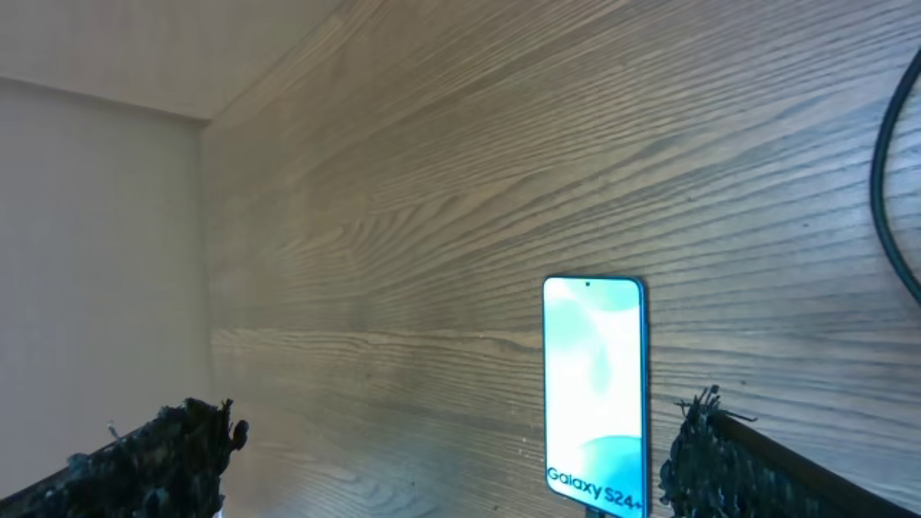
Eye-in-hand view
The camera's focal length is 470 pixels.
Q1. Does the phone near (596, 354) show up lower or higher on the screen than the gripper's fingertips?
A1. higher

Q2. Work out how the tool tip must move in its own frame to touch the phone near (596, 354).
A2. 93 mm to the right / 119 mm down / 186 mm forward

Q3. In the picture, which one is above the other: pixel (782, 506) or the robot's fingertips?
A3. the robot's fingertips

